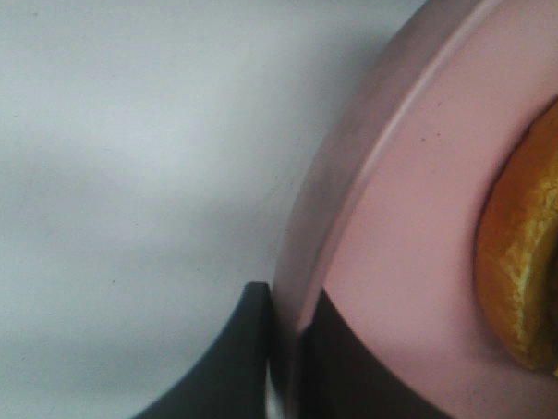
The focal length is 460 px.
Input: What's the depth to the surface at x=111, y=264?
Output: 19.2 centimetres, roughly.
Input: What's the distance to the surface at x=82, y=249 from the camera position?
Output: 18.5 centimetres, roughly.
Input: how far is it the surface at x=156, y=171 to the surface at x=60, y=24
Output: It's about 6.3 centimetres.
